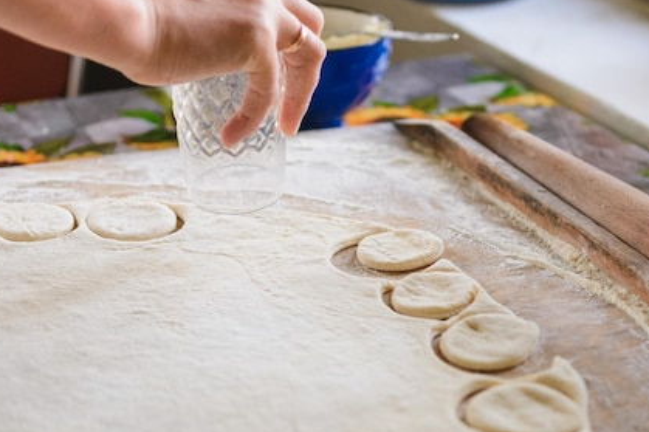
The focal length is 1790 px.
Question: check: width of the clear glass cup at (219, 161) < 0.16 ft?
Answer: No

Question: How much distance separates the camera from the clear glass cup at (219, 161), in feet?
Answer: 3.9 ft

